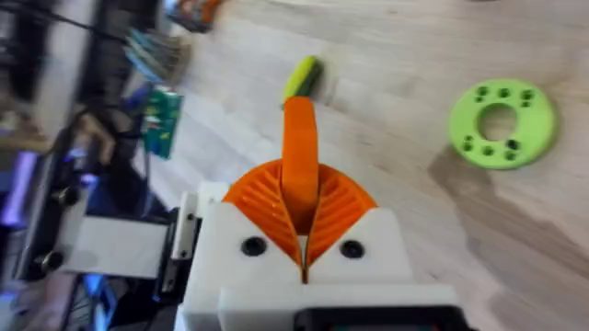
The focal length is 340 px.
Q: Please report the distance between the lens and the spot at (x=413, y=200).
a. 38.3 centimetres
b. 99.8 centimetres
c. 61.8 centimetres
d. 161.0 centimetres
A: a
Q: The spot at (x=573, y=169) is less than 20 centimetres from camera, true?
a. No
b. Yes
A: a
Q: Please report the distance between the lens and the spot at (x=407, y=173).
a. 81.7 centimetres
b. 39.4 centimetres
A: b
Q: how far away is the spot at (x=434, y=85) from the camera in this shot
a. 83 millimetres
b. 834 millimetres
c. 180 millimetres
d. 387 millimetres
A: d
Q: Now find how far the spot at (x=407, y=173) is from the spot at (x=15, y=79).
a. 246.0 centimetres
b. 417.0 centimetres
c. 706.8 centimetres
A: b
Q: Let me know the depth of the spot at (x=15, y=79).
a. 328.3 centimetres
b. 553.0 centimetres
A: a
